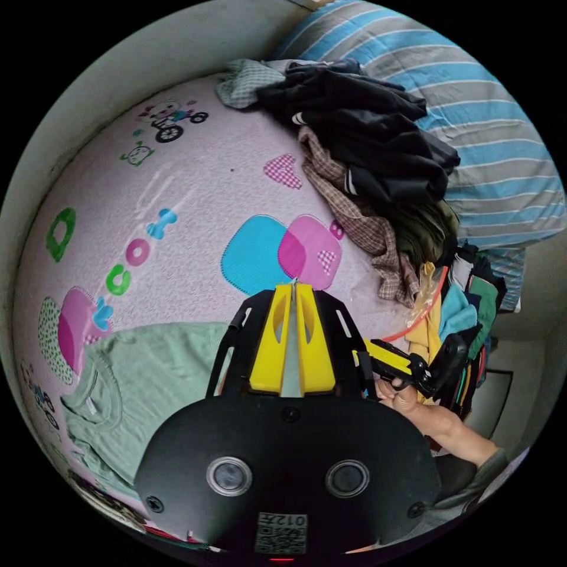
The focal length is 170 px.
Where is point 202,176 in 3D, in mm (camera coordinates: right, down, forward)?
(-138, -189, 225)

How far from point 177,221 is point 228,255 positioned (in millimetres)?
98

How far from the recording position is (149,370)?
0.173 metres

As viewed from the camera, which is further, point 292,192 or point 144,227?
point 292,192

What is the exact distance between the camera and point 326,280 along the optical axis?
31.8 centimetres

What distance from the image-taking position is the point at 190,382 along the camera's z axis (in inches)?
7.79

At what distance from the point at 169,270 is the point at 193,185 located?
0.476ft

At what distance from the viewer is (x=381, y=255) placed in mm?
344

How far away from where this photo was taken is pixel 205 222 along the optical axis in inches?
8.92

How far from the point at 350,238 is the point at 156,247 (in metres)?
0.380

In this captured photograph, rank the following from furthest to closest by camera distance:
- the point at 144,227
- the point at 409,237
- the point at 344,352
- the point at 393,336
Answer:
the point at 393,336 > the point at 409,237 > the point at 144,227 > the point at 344,352

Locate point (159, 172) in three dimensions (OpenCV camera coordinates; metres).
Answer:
(-0.210, -0.195, 0.191)

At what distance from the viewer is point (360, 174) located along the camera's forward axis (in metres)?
0.225

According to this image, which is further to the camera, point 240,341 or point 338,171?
point 338,171

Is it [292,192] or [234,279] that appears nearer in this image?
[234,279]

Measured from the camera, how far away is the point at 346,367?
2.64 inches

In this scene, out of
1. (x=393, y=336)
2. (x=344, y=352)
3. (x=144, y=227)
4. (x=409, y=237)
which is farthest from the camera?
(x=393, y=336)

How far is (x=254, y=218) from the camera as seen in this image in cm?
26.3

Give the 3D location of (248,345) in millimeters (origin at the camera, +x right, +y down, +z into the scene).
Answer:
(-18, 28, 78)

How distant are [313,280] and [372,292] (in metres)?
0.180

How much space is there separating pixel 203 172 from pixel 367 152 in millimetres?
269

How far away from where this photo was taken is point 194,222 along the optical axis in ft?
0.719

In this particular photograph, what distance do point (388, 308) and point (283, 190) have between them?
15.78 inches
